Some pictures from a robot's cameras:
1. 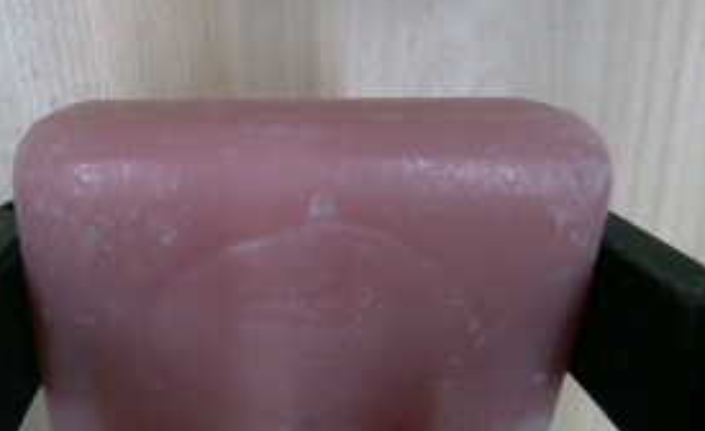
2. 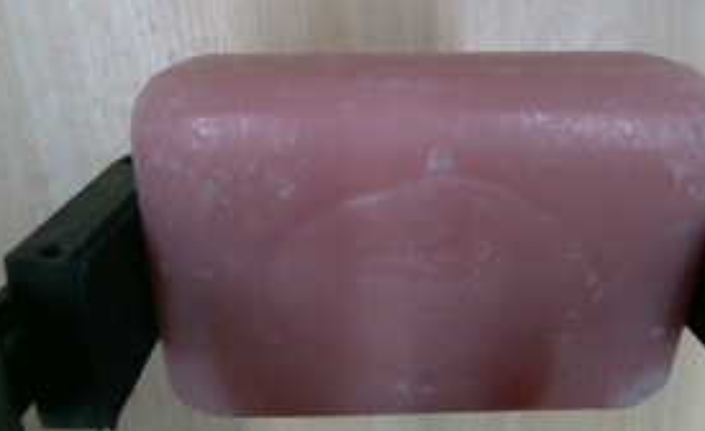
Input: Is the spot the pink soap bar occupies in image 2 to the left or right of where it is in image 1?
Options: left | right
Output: right
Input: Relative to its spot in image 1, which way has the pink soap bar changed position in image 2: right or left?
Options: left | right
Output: right
